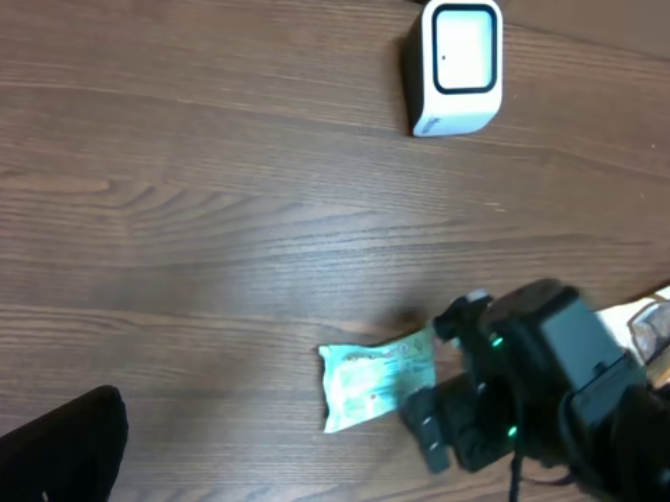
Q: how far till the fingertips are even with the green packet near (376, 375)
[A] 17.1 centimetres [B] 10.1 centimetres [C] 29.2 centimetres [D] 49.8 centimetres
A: [C]
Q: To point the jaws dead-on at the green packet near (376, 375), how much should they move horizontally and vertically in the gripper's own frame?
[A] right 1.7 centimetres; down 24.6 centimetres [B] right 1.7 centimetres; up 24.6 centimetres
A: [A]
